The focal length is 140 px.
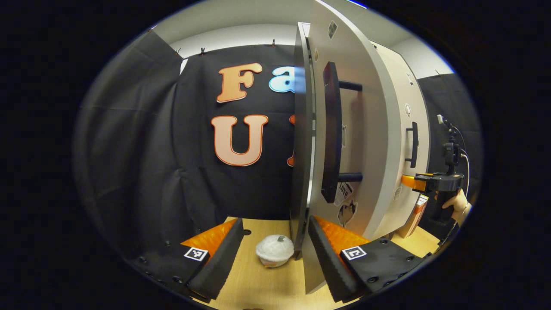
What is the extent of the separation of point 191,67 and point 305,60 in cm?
81.5

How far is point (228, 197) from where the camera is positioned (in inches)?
32.38

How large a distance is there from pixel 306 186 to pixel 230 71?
2.789ft

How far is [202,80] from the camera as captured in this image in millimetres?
673

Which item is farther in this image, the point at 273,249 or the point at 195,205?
the point at 195,205

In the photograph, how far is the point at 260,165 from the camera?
75.4cm

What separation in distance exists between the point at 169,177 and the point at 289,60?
1.095 metres

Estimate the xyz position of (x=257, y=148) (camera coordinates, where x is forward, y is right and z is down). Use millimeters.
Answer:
(732, -93, -47)

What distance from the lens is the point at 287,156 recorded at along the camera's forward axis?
736mm

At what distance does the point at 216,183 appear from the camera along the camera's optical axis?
0.801 m

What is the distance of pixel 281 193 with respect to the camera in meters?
0.793

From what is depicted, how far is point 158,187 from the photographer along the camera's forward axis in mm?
526

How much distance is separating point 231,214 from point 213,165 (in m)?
0.423

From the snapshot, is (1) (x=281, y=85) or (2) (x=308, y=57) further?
(1) (x=281, y=85)

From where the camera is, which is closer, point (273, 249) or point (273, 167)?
point (273, 249)

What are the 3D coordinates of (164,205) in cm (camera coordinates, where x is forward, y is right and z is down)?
(53.7, -61.3, 30.7)

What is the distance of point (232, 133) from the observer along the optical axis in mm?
725
